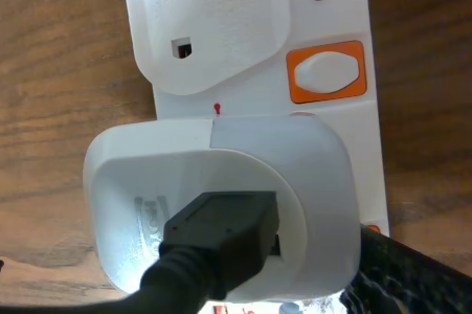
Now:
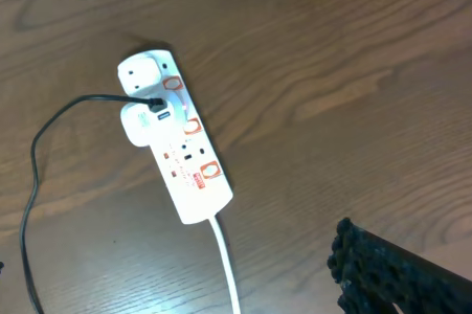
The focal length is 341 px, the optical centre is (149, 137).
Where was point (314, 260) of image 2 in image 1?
out of view
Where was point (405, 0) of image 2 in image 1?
out of view
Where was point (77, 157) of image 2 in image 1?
[14, 181]
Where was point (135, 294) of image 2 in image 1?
out of view
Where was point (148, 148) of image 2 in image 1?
hidden
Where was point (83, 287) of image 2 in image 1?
out of view
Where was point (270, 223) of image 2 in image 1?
out of view
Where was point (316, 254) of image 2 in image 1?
out of view
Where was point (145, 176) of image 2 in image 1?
hidden
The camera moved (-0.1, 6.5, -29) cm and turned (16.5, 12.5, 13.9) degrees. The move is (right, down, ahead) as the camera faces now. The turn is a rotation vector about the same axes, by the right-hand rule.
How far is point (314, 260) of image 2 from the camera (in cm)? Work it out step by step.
Same point in image 1: out of view, so can't triangulate
Depth ≈ 38.3 cm
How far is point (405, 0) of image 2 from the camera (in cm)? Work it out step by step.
Same point in image 1: out of view, so can't triangulate
Depth ≈ 39.2 cm
